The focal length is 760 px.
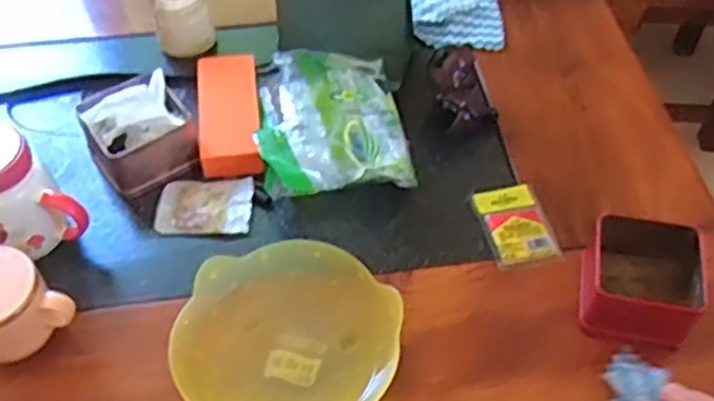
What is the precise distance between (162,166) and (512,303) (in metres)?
0.39

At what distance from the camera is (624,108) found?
0.87 meters

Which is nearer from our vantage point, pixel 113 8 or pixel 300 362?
pixel 300 362

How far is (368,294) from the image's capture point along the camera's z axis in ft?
2.17

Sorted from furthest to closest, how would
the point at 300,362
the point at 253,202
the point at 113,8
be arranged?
the point at 113,8 > the point at 253,202 > the point at 300,362

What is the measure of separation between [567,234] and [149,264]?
0.42 meters

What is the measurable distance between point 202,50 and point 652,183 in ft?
1.81

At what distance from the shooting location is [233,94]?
853 mm

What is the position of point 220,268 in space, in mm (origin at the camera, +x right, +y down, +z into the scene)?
(-120, 61, 674)

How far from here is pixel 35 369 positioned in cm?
67.4

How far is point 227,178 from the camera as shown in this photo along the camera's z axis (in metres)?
0.82

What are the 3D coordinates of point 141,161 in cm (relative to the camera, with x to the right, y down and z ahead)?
(-22.4, -4.0, 80.0)

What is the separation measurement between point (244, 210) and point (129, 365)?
0.20 m

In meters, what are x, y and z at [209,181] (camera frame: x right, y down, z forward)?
(-0.157, -0.020, 0.821)

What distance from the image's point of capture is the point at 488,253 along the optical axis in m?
0.76

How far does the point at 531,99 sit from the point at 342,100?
0.23m

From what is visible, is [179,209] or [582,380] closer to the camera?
[582,380]

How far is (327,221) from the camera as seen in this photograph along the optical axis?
790mm

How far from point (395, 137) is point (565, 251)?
8.16 inches

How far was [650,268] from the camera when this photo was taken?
0.72 meters

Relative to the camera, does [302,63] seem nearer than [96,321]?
No

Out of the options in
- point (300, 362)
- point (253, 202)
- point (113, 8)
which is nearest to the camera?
point (300, 362)

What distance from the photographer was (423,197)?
0.81 m
